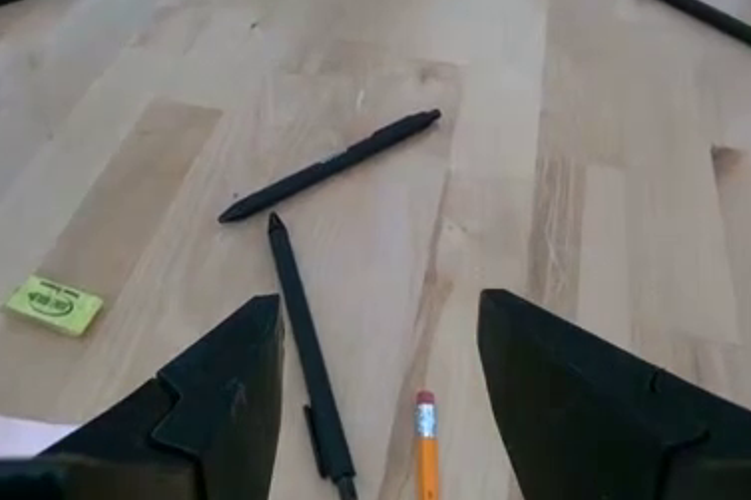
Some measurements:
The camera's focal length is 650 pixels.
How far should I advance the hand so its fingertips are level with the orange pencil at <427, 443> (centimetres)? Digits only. 10.6
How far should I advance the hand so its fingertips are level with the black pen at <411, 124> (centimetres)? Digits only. 26.8
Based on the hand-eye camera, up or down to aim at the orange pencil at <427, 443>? down
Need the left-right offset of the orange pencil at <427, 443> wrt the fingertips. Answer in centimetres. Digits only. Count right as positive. +3.3
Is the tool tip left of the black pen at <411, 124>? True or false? True.
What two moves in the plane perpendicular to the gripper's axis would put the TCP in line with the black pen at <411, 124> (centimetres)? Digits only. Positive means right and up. +4.4, -3.1
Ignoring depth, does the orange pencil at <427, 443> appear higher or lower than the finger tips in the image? Lower.
